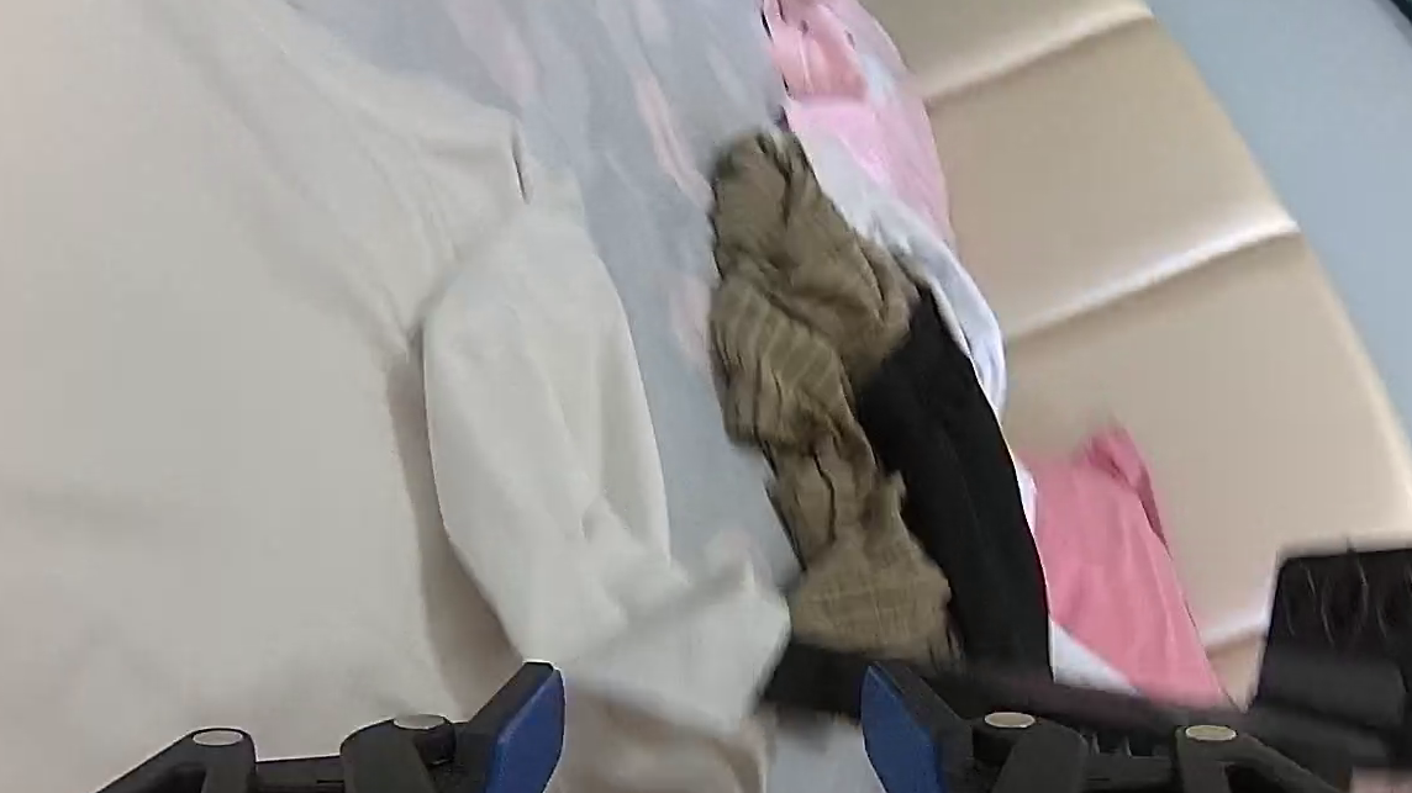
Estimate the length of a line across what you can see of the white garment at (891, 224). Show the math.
Actual size ≈ 21.7 cm
Opposite edges: (818, 131), (1006, 372)
Apparent size = sqrt((1006 - 818)^2 + (372 - 131)^2) = 306 px
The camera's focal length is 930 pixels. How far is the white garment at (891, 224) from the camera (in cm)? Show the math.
Distance from the camera = focal length * actual size / apparent size = 930 * 21.7 / 306 = 66.0 cm
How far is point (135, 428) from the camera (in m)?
0.16
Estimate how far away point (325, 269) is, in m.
0.24
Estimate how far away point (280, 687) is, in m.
0.18
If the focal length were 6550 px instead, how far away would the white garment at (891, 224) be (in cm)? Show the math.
Distance from the camera = focal length * actual size / apparent size = 6550 * 21.7 / 306 = 464.5 cm
